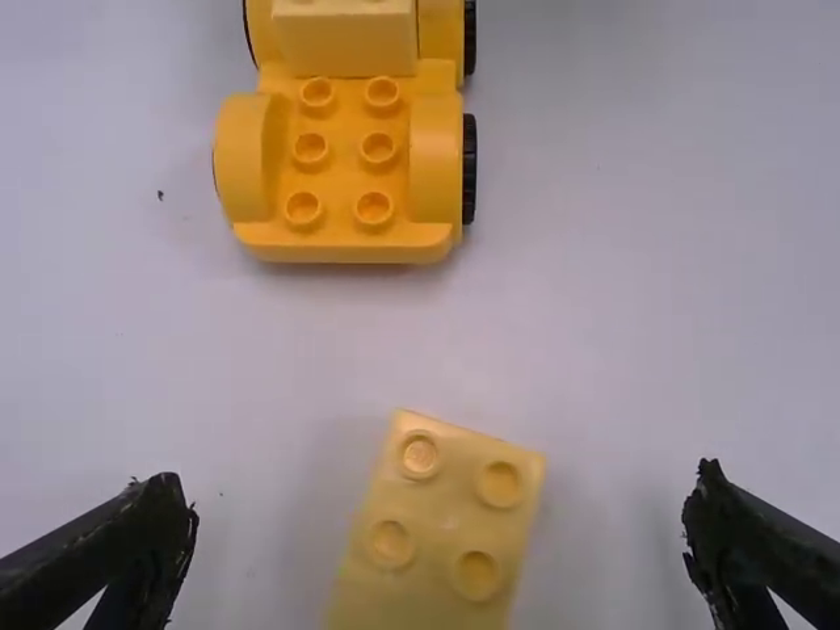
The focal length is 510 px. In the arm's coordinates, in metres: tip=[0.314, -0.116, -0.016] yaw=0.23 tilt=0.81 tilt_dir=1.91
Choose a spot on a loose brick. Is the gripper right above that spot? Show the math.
Loose brick: pixel (446, 532)
Going straight down, the gripper lands at: (435, 505)
Error right in the image ~ 0.002 m
Error up in the image ~ -0.005 m
Image right, in the arm's axes = (cos(yaw), sin(yaw)) = (cos(0.23), sin(0.23)) = (0.974, 0.228)
Image up, in the arm's axes = (-sin(yaw), cos(yaw)) = (-0.228, 0.974)
Move = error right * image right + error up * image up = 0.002 * (0.974, 0.228) + (-0.005) * (-0.228, 0.974) = (0.003, -0.004) m
Target = tip + move = (0.314, -0.116) + (0.003, -0.004) = (0.317, -0.120) m
Distance to move = sqrt(0.003**2 + (-0.004)**2) = 0.005 m
Lined up (within 0.02 m)? 0.005 < 0.02, so yes
